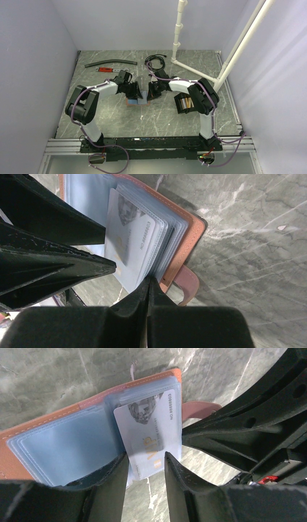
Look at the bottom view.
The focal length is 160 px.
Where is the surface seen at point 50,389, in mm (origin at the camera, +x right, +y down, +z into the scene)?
(-68, -31, 103)

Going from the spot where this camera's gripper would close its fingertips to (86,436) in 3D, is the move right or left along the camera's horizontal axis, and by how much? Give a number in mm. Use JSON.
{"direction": "left", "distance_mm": 43}

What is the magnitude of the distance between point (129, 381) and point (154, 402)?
28 mm

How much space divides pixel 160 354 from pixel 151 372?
0.016 m

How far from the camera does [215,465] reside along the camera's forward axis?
304 mm

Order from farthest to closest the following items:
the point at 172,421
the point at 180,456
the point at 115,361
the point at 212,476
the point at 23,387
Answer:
the point at 212,476, the point at 180,456, the point at 172,421, the point at 115,361, the point at 23,387

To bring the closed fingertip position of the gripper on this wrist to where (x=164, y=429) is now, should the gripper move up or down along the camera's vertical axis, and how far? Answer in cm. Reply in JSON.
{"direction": "up", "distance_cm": 2.4}

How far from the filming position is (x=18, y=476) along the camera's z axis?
11.0cm

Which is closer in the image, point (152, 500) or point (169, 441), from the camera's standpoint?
point (169, 441)

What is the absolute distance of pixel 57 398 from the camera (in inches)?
4.23

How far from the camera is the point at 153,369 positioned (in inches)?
5.43

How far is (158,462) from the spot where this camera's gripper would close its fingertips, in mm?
19

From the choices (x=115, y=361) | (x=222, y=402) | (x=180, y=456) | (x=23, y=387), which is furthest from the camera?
(x=222, y=402)

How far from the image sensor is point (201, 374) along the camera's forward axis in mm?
173

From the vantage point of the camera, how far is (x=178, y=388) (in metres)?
0.133

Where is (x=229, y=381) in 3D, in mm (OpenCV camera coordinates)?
(103, -73, 208)

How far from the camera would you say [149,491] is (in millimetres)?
221

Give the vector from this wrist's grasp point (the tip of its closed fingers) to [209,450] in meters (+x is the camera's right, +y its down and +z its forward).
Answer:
(0.065, -0.003, 0.015)

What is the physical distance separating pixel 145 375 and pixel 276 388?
98 millimetres

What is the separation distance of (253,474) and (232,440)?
4.1 cm

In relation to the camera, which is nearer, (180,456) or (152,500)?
(180,456)

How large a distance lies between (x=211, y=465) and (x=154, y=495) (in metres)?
0.131

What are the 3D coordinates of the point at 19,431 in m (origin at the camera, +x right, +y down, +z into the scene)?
(-0.084, -0.003, 0.097)

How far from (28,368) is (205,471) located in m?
0.284

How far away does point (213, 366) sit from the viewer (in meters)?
0.178

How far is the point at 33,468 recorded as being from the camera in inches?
4.17

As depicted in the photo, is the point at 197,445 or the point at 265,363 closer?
the point at 197,445
